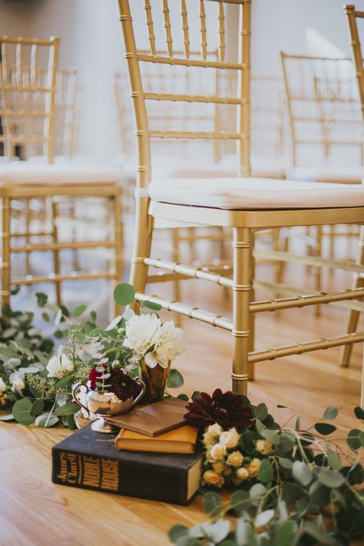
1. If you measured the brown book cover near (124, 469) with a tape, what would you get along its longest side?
Looks like 0.24 m.
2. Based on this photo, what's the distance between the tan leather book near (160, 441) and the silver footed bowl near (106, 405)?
~0.14 m
